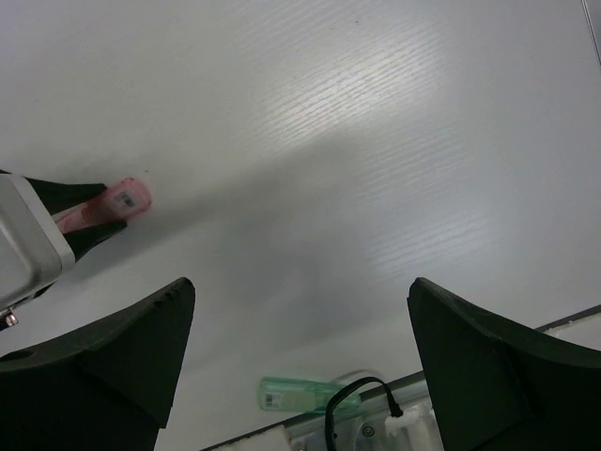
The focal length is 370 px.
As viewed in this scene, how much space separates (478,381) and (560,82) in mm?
238

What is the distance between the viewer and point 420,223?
268mm

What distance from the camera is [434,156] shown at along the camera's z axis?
0.256 m

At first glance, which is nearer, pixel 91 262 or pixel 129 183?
pixel 129 183

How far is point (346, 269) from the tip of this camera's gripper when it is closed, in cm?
13.5

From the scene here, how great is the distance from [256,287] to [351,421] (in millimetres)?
137

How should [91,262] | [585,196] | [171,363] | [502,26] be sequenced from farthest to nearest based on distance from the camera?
[91,262] > [585,196] > [502,26] > [171,363]

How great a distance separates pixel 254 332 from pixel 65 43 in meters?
0.247

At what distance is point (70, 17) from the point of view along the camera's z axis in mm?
245

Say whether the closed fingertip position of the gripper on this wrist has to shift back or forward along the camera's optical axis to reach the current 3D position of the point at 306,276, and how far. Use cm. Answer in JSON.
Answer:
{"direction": "forward", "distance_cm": 13.3}

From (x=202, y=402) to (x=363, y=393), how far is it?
138 mm

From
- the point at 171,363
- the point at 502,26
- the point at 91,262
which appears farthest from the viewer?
the point at 91,262

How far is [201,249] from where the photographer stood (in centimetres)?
28.1

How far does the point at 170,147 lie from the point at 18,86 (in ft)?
0.376

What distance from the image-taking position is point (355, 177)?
10.31 inches

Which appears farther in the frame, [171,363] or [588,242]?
[588,242]

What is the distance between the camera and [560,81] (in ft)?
0.791

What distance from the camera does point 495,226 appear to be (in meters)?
0.266

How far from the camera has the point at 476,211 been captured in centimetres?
26.4

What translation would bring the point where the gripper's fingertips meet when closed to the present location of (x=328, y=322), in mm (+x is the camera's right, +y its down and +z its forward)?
(20, 51, 142)

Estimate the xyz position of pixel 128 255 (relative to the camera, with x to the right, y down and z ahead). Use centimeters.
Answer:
(-13.7, 2.1, 28.5)

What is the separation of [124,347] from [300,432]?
269 mm

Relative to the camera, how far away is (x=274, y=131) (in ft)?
0.842

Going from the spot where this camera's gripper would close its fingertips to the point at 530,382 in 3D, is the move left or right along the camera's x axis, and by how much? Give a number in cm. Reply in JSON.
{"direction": "right", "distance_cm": 4.5}

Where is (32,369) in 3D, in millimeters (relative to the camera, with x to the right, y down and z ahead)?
(-46, 24, 61)

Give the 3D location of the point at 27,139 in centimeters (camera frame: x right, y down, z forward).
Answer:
(-20.2, -6.5, 26.6)
